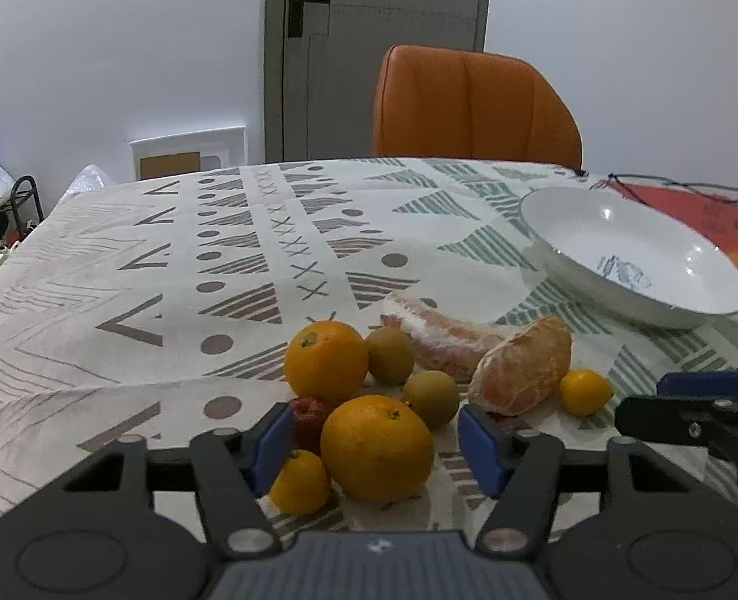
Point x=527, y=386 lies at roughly 19 centimetres from the camera.
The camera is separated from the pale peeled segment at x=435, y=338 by 22 centimetres.
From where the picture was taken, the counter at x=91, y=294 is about 26 centimetres away.
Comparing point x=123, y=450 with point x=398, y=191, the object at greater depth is point x=398, y=191.
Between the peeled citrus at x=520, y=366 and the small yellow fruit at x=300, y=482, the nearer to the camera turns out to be the small yellow fruit.
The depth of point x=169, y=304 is 25 centimetres.
